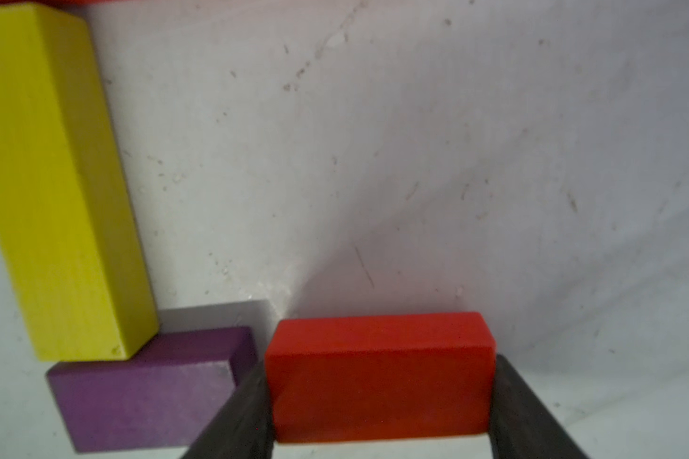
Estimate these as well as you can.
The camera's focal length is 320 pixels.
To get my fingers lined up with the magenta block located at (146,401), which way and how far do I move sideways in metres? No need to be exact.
Left: 0.07 m.
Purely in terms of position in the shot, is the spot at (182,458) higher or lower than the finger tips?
Lower.
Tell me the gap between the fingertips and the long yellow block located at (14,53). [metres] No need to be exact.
About 0.12 m.
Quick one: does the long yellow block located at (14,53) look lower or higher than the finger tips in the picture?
Higher.
